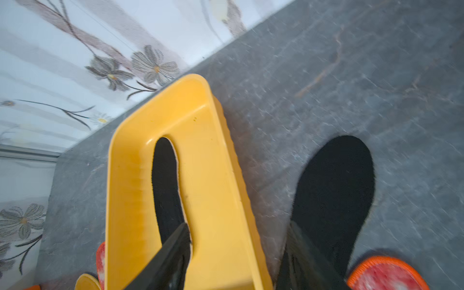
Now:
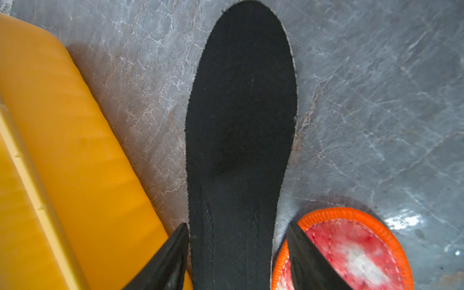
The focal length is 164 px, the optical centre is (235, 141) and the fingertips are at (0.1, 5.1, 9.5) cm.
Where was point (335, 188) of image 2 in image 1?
[390, 246]
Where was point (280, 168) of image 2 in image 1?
[358, 224]
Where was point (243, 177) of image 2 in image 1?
[331, 222]
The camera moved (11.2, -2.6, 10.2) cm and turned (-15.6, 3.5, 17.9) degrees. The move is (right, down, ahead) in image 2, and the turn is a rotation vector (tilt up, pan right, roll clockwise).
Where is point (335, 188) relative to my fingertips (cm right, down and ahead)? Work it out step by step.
In image 1: (390, 246)
Lens distortion: small, but non-square pixels can throw off triangulation
Estimated depth ~ 9.9 cm
Right of the camera ~ 6.1 cm
Down from the camera ~ 2.7 cm
Offset = (right, down, depth) - fingertips = (6.1, 2.7, 9.9) - (0.1, 5.1, 9.5) = (6.0, -2.4, 0.4) cm
Is that point where the fingertips would close? no
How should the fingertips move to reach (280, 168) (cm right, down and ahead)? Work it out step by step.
In image 1: (358, 224)
Lens distortion: small
With the camera's turn undone = (358, 224) rotated by (15.6, -3.5, -17.9) degrees = (347, 137)
Parallax in x = 347 - 280 = 67 px
Pixels from centre = 347 - 235 = 112 px
Depth = (focal length * move right - pixels from centre * move ahead) / parallax = (164 * 11.2 - 112 * 10.2) / 67 = (1836.8 - 1142.4) / 67 = 694.4 / 67 = 10.4 cm
Right of the camera = (x - centre x) * depth / focal length = (280 - 235) * 10.4 / 164 = 2.9 cm
Down from the camera = (y - centre y) * depth / focal length = (168 - 141) * 10.4 / 164 = 1.7 cm
Offset = (right, down, depth) - fingertips = (2.9, 1.7, 10.4) - (0.1, 5.1, 9.5) = (2.8, -3.4, 0.9) cm
Is that point where the fingertips would close? no
